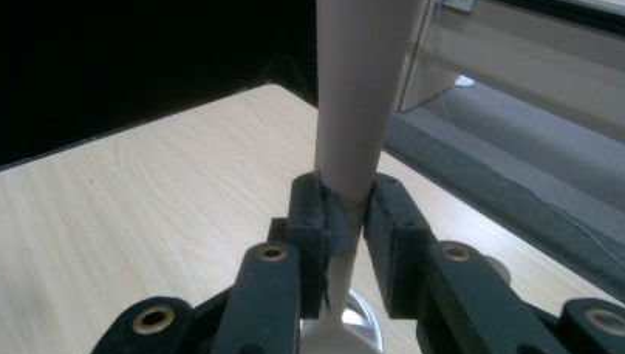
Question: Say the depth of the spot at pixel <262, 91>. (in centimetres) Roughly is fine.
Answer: It's roughly 70 cm from the lens.

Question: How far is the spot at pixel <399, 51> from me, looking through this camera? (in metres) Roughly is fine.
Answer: Estimated at 0.06 m.

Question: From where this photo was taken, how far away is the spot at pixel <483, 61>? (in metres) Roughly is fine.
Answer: Looks like 1.61 m.

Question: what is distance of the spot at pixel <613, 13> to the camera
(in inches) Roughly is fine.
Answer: Maybe 41 in.

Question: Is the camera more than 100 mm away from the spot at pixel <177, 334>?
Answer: no

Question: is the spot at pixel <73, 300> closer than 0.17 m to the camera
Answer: no

